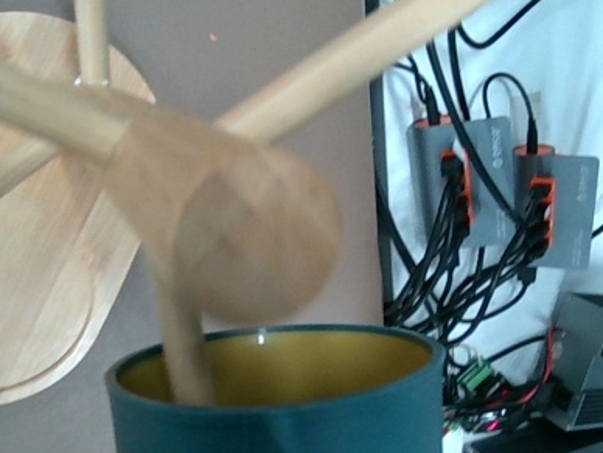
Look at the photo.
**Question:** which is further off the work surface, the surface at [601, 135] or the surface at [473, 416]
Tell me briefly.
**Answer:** It's the surface at [473, 416].

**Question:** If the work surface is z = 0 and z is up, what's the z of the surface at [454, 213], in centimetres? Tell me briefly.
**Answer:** Its height is 5.3 centimeters.

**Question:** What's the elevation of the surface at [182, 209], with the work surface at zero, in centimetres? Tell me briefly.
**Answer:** Its height is 28.5 centimeters.

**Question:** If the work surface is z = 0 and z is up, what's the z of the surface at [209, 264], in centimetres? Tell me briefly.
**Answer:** Its height is 28.8 centimeters.

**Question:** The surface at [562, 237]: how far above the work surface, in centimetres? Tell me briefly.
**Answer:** It's 4.6 centimeters up.

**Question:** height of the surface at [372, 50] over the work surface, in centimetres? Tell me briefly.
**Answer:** Its height is 25.9 centimeters.

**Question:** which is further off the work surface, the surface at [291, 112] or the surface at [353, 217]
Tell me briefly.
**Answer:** It's the surface at [291, 112].

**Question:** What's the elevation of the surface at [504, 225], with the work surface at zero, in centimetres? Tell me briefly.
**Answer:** Its height is 4.6 centimeters.

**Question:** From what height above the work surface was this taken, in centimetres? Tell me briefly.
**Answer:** It's 36.0 centimeters up.

